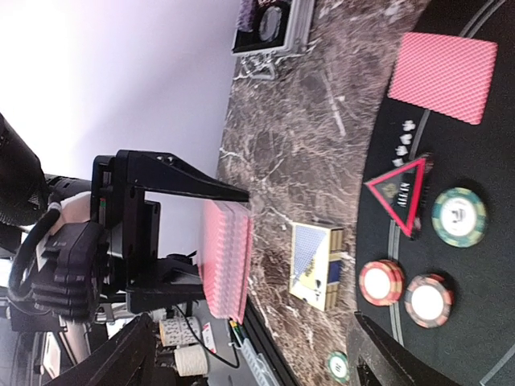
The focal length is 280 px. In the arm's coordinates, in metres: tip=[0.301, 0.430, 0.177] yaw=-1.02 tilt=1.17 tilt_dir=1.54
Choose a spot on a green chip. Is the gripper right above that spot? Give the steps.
Green chip: at (459, 209)
Going straight down, the gripper lands at: (444, 269)
Error right in the picture ≈ 0.016 m
Error up in the picture ≈ 0.045 m
Picture right, in the arm's axes = (cos(yaw), sin(yaw)) = (cos(-1.02), sin(-1.02)) = (0.523, -0.852)
Picture up, in the arm's axes = (-sin(yaw), cos(yaw)) = (0.852, 0.523)
Move = error right · picture right + error up · picture up = 0.016 · (0.523, -0.852) + 0.045 · (0.852, 0.523) = (0.047, 0.010) m
New position = tip + move = (0.301, 0.430) + (0.047, 0.010) = (0.348, 0.440) m
Length of the move = √(0.047² + 0.010²) = 0.048 m
Lined up (within 0.02 m)? 0.048 ≥ 0.02, so no
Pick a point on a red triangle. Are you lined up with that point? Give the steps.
Red triangle: at (419, 162)
Going straight down, the gripper lands at: (444, 269)
Error right in the picture ≈ -0.015 m
Error up in the picture ≈ 0.081 m
Picture right, in the arm's axes = (cos(yaw), sin(yaw)) = (cos(-1.02), sin(-1.02)) = (0.523, -0.852)
Picture up, in the arm's axes = (-sin(yaw), cos(yaw)) = (0.852, 0.523)
Move = error right · picture right + error up · picture up = -0.015 · (0.523, -0.852) + 0.081 · (0.852, 0.523) = (0.061, 0.055) m
New position = tip + move = (0.301, 0.430) + (0.061, 0.055) = (0.362, 0.485) m
Length of the move = √(0.061² + 0.055²) = 0.082 m
Lined up (within 0.02 m)? 0.082 ≥ 0.02, so no
